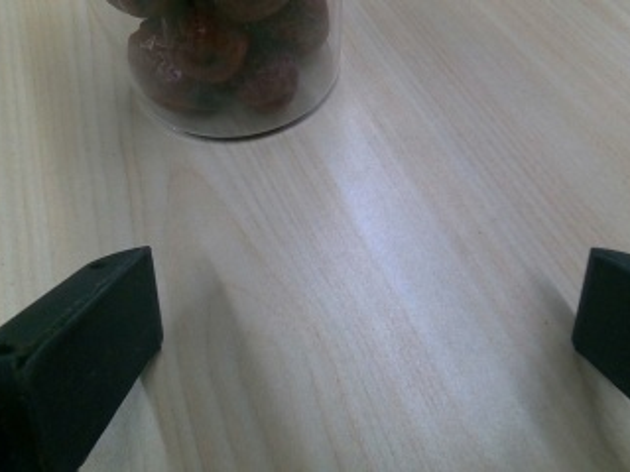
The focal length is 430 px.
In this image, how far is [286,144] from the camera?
0.167 m

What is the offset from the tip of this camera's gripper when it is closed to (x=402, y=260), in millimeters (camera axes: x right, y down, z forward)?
(17, 2, 30)

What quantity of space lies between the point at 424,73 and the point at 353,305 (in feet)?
0.359

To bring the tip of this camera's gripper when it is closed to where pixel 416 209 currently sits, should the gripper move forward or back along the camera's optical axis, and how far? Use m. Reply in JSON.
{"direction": "forward", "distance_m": 0.039}

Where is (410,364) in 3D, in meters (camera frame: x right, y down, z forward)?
(0.028, 0.038, 0.126)

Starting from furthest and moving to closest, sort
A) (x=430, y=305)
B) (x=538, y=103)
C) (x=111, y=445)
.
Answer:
1. (x=538, y=103)
2. (x=430, y=305)
3. (x=111, y=445)

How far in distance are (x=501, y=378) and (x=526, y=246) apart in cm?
4.6

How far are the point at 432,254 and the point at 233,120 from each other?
0.286 ft

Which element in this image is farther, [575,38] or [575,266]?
[575,38]

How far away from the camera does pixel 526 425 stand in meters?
0.117

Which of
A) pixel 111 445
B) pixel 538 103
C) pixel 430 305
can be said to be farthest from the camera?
pixel 538 103

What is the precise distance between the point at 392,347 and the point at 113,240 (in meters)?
0.101

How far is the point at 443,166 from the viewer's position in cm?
16.0

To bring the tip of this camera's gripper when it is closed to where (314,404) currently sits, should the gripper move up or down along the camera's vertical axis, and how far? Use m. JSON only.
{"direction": "down", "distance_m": 0.042}

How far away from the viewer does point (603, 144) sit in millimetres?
163

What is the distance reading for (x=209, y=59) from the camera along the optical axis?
14.1 centimetres

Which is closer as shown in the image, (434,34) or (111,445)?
(111,445)

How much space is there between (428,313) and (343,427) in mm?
43

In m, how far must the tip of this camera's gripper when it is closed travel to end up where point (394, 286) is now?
0.031

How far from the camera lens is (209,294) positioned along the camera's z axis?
139 millimetres

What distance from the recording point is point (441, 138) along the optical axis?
6.53 inches

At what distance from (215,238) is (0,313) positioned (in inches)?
2.77

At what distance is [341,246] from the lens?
14.6cm

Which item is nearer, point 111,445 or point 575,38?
point 111,445

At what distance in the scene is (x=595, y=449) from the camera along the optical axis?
0.114 metres

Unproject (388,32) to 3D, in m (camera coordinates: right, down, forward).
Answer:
(0.034, -0.094, 0.196)

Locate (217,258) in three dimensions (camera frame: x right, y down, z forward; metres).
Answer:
(-0.033, 0.008, 0.145)
